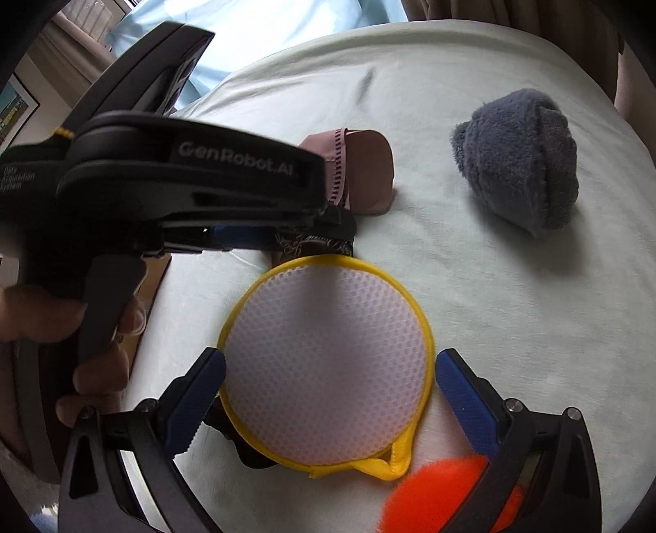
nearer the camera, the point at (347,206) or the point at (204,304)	the point at (347,206)
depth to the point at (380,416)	9.6 centimetres
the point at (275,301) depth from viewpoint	11.5 centimetres
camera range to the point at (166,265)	23.7 centimetres
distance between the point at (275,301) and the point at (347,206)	7.2 centimetres
